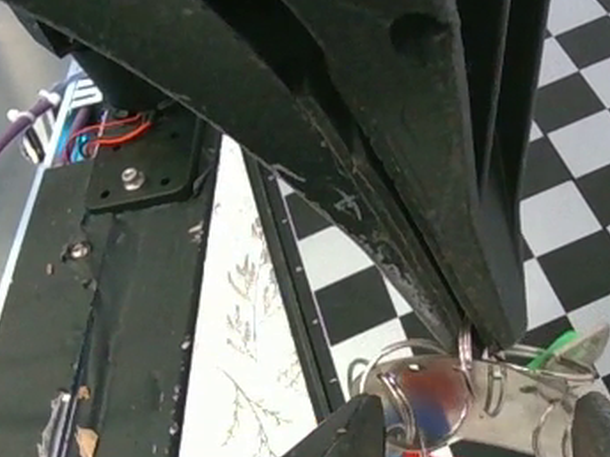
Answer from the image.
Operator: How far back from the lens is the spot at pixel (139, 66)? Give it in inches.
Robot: 4.4
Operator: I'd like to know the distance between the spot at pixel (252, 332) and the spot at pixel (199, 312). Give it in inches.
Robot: 1.5
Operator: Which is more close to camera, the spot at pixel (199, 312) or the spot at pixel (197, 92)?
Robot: spot at pixel (197, 92)
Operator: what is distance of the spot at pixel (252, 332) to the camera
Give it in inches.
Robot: 16.3
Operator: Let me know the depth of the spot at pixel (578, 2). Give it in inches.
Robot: 17.9
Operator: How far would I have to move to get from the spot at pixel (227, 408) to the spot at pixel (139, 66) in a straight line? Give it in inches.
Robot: 11.9
